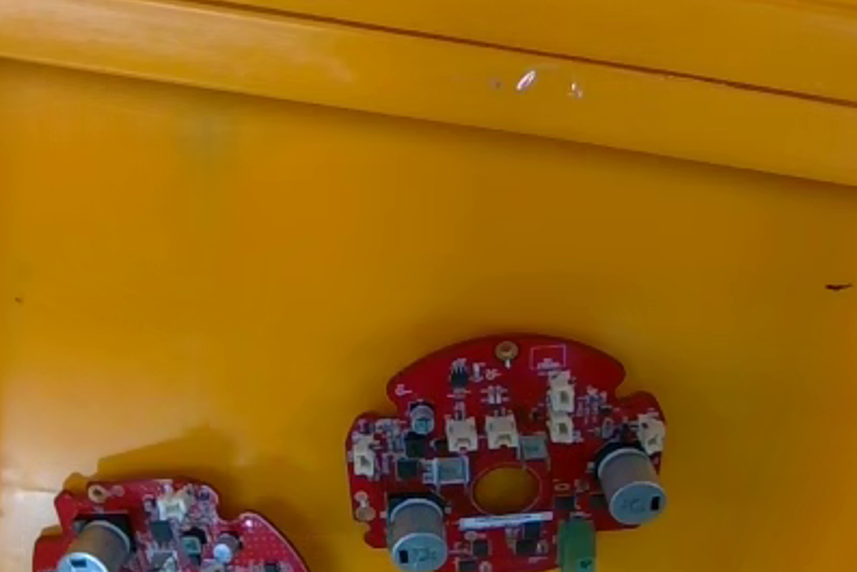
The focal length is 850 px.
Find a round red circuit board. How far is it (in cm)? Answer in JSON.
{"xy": [447, 430], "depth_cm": 23.7}
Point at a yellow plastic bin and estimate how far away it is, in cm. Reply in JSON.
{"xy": [234, 11], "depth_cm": 15.4}
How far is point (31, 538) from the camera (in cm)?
26.3
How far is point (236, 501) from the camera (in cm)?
26.0
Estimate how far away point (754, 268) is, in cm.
24.2
